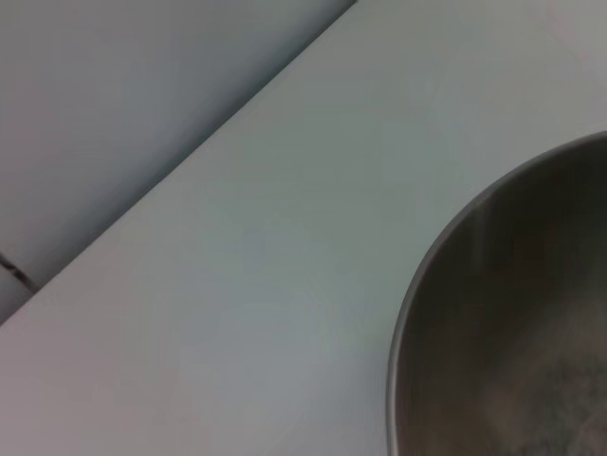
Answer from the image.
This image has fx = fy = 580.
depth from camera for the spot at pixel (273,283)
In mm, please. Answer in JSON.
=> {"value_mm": 305}
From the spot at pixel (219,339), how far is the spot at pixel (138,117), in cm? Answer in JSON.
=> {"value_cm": 13.8}
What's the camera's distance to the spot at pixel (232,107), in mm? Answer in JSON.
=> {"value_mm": 393}
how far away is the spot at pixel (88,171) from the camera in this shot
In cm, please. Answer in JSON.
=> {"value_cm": 32.7}
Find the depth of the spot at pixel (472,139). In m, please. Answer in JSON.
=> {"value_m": 0.334}
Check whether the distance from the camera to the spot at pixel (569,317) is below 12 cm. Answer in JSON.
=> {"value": false}
